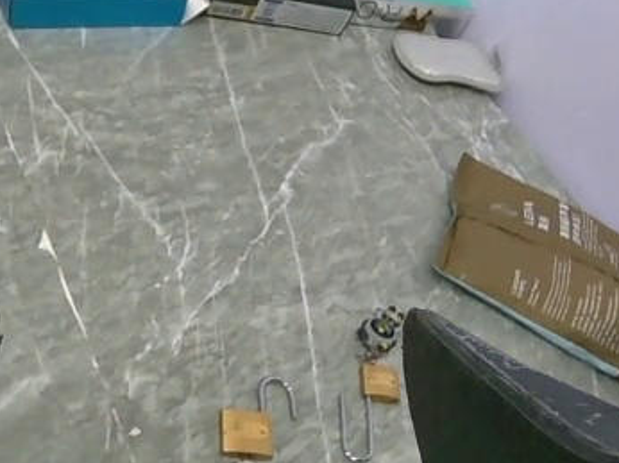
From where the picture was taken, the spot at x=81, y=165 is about 578 millimetres away.
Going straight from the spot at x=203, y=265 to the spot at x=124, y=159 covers 123 millimetres.
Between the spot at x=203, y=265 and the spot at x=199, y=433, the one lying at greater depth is the spot at x=203, y=265.
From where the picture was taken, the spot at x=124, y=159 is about 600 millimetres away.
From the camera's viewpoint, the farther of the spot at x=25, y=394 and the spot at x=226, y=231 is the spot at x=226, y=231.
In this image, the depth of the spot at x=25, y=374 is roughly 447 millimetres.
